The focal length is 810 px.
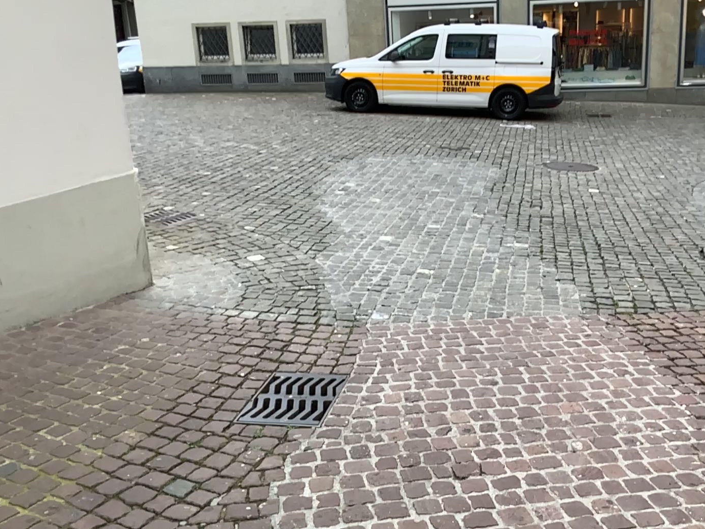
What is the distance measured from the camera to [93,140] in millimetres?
4886

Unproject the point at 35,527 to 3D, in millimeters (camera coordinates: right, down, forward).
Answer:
(-1051, 875, 2820)

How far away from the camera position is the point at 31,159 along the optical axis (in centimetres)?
454

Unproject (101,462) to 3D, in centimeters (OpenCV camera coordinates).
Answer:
(-97, 77, 326)

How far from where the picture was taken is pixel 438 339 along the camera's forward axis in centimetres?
455

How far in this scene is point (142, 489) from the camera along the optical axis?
10.1 ft

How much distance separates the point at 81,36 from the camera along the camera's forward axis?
4.78 meters

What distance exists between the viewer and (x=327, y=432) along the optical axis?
350 cm

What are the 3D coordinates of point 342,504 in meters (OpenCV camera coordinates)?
(-0.03, 0.84, 2.91)

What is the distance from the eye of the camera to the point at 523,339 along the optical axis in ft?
14.8

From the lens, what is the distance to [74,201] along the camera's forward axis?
478cm

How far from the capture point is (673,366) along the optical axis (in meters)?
4.11

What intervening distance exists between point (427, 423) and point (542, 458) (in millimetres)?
546

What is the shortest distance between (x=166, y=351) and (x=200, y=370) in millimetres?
339
